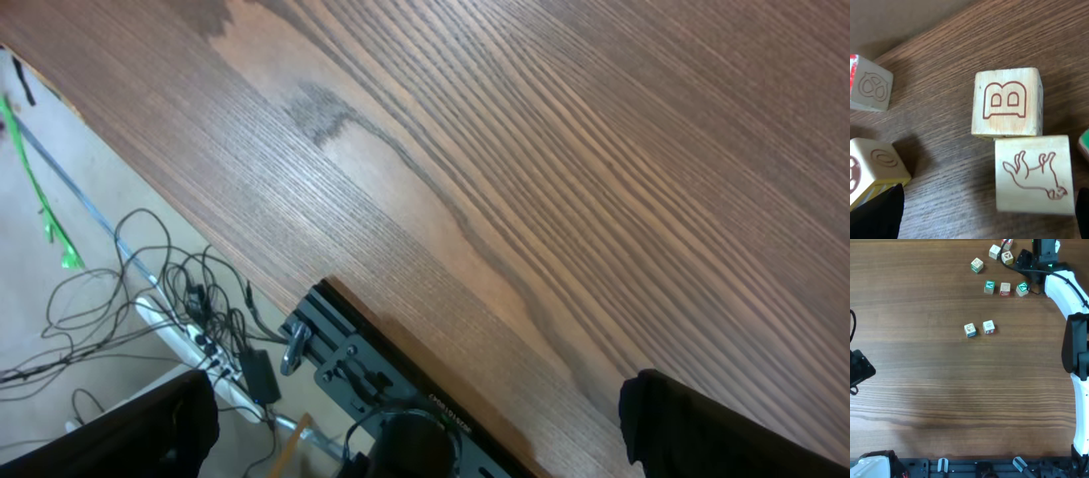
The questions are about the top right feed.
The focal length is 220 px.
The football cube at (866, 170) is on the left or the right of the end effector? left
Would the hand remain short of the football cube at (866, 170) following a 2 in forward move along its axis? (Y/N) N
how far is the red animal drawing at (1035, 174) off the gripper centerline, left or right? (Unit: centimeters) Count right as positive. 1.8
